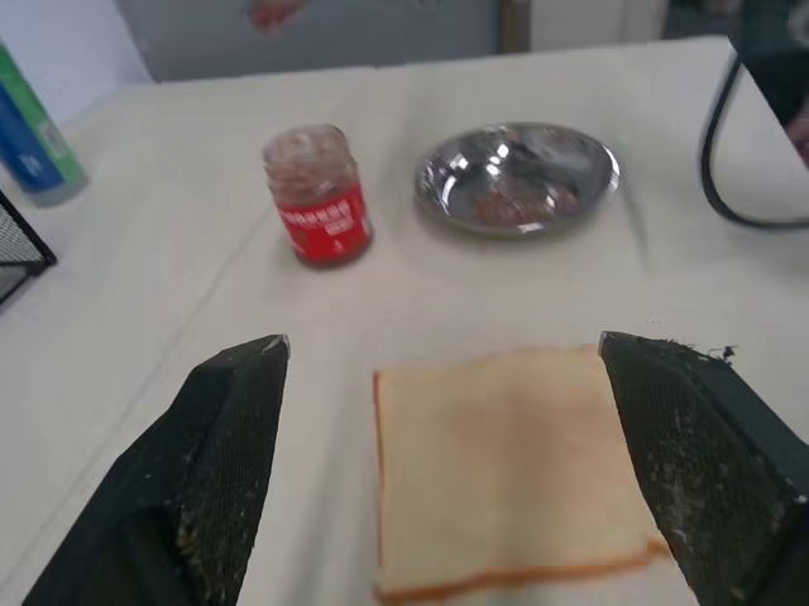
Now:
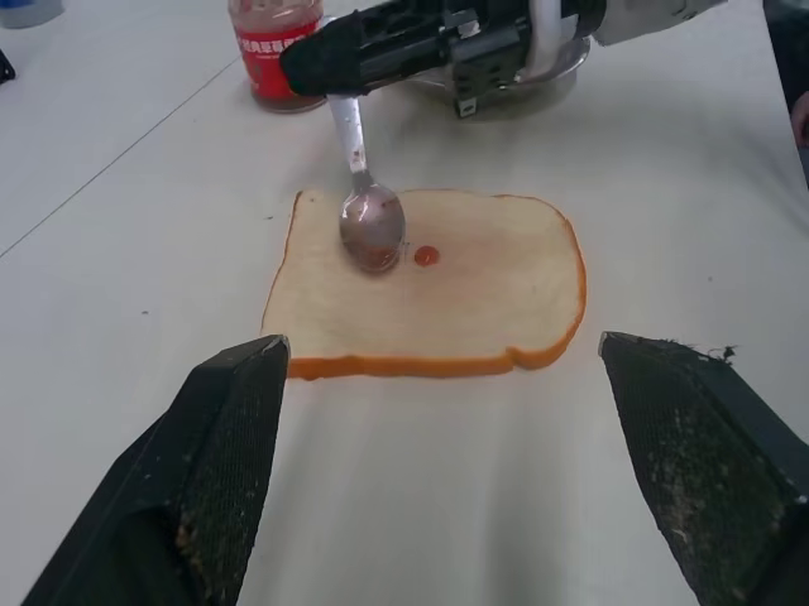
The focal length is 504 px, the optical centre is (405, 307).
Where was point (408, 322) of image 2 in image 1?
[527, 519]
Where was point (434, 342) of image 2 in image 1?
[561, 541]
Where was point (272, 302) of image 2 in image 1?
[378, 512]
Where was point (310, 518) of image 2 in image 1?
out of view
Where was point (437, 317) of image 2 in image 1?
[556, 508]
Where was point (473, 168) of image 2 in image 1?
[537, 313]
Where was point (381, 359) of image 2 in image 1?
[510, 569]
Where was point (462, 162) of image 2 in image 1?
[523, 307]
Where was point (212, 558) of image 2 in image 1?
on the gripper
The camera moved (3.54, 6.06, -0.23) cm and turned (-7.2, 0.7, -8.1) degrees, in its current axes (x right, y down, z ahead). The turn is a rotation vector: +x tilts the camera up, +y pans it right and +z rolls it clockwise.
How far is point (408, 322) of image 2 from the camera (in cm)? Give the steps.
Match in image 1: (527, 519)
Lens distortion: small
Corrected for the turn = (527, 519) rotated by (7.2, -0.7, 8.1) degrees = (490, 461)
Shift in y = 461 − 322 = 139 px
Pixels from centre = 461 − 307 = 154 px
Depth = (focal length × move down − pixels from centre × move ahead) ÷ shift = (504 × 6.06 − 154 × (-0.23)) ÷ 139 = (3054.24 − (-35.42)) ÷ 139 = 3089.66 ÷ 139 = 22.2 cm
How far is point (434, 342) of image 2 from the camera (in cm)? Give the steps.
Match in image 1: (561, 541)
Lens distortion: small
Corrected for the turn = (561, 541) rotated by (7.2, -0.7, 8.1) degrees = (518, 485)
Shift in y = 485 − 342 = 143 px
Pixels from centre = 485 − 307 = 178 px
Depth = (focal length × move down − pixels from centre × move ahead) ÷ shift = (504 × 6.06 − 178 × (-0.23)) ÷ 143 = (3054.24 − (-40.94)) ÷ 143 = 3095.18 ÷ 143 = 21.6 cm
